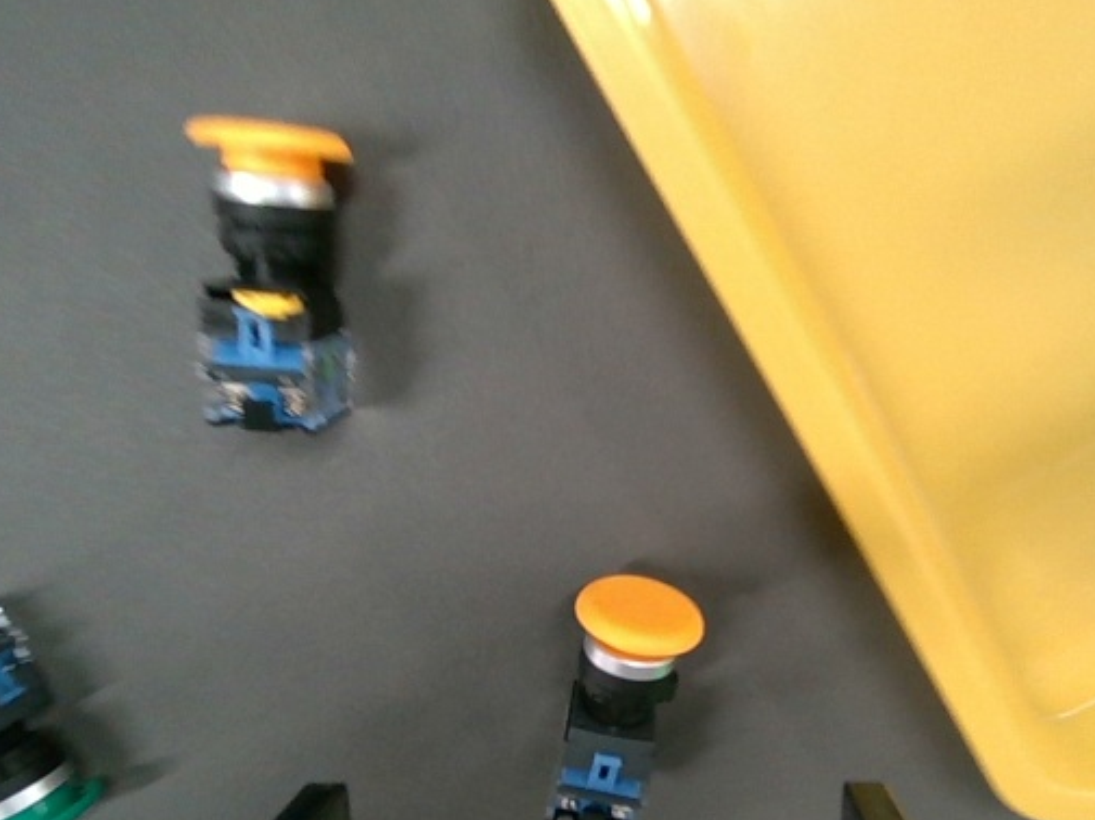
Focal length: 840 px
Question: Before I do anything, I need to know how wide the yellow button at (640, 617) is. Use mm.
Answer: 39 millimeters

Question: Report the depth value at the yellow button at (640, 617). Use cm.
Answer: 25.0 centimeters

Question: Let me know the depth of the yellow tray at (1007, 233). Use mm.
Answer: 241 millimeters

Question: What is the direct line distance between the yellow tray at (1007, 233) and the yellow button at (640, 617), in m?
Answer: 0.154 meters

